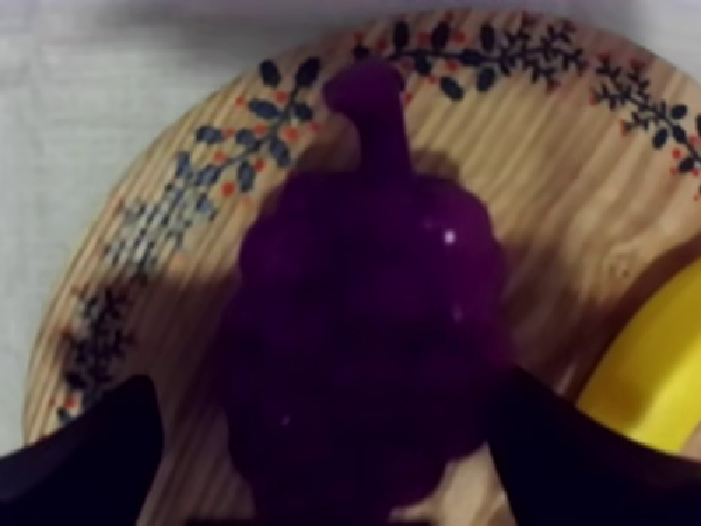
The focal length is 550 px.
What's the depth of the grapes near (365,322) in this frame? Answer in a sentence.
Seen from the camera, the grapes near (365,322) lie at a depth of 10.8 centimeters.
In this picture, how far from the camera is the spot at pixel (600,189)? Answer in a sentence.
The distance between the lens and the spot at pixel (600,189) is 15.8 centimeters.
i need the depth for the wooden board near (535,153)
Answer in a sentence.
By my estimate, the wooden board near (535,153) is 15.4 centimeters from the camera.
